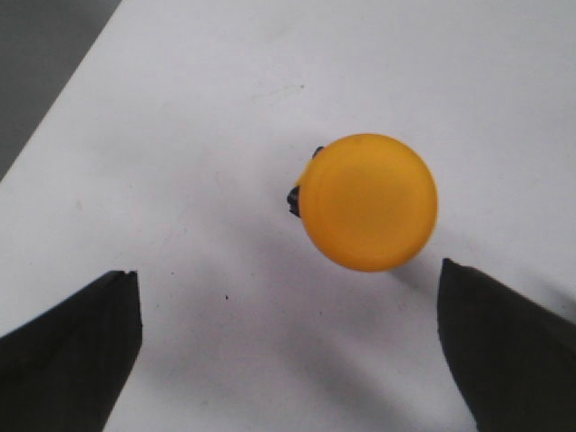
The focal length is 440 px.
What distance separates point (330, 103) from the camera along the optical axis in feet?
0.657

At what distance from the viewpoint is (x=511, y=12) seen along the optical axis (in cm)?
20.0

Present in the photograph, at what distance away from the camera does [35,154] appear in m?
0.203

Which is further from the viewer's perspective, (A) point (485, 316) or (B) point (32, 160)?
(B) point (32, 160)

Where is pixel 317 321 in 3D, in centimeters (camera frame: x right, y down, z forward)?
(1.3, 4.7, 19.9)

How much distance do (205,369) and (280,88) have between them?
13.0 cm

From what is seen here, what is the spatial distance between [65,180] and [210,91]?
77 millimetres

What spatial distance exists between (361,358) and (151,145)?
133 millimetres

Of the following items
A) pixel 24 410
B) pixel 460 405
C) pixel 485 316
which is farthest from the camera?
pixel 460 405

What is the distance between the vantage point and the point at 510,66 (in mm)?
199

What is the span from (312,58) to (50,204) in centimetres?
13.6

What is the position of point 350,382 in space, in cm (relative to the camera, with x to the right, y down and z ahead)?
(2.7, 7.3, 19.8)

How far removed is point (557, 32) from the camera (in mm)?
199

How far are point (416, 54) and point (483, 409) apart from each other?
6.23 inches

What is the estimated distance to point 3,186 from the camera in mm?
203

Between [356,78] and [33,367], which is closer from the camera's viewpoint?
[33,367]

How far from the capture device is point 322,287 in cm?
20.0

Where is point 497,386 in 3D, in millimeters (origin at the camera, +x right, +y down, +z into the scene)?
(39, 32, 85)

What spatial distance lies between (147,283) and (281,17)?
0.444ft

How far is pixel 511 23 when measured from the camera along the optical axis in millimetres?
200

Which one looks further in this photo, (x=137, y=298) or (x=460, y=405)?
(x=460, y=405)

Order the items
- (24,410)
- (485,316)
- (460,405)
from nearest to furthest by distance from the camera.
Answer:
(24,410), (485,316), (460,405)

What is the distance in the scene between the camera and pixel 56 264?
0.663 ft
